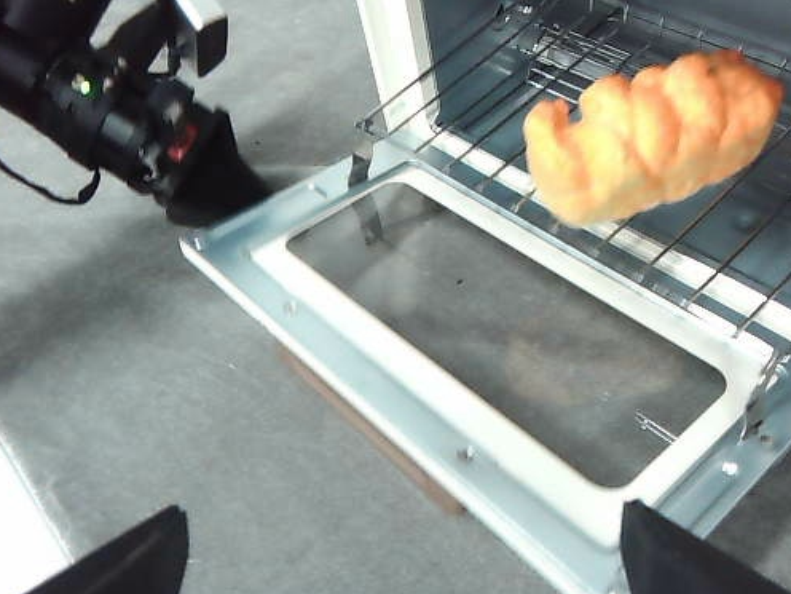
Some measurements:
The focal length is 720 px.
<question>Should you shift left or right to be lined up with the oven? Answer in a sentence.</question>
<answer>Pretty sure it's right.</answer>
<question>Estimate the straight-line distance from the gripper tips to the lumpy golden-orange bread. (Unit: m) Answer in a sentence.</question>
<answer>The lumpy golden-orange bread is 0.234 m away.</answer>
<question>how far ahead of the gripper tips is the oven along its axis
(Unit: m) Tell me briefly.</question>
<answer>Roughly 0.246 m.</answer>
